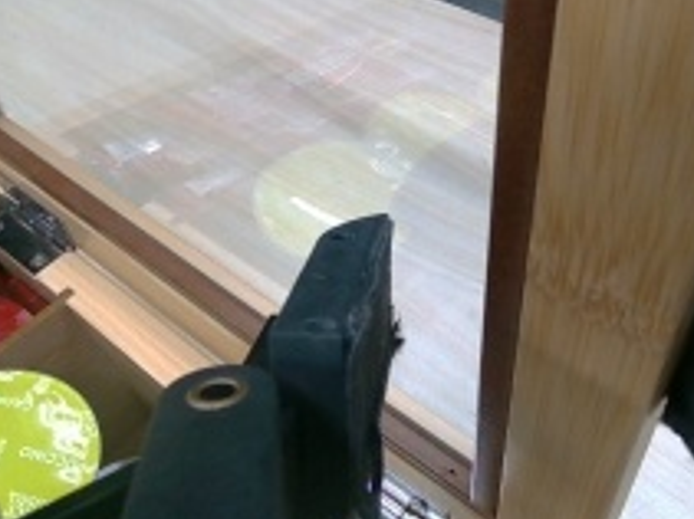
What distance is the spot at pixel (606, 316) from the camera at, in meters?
0.067 m
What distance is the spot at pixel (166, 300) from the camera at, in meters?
0.194 m
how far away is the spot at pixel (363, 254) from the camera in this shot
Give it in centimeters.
7.8 cm
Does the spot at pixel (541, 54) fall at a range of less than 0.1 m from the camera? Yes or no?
yes
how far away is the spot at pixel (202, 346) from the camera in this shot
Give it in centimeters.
18.9 cm
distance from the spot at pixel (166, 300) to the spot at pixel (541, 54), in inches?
6.1 in
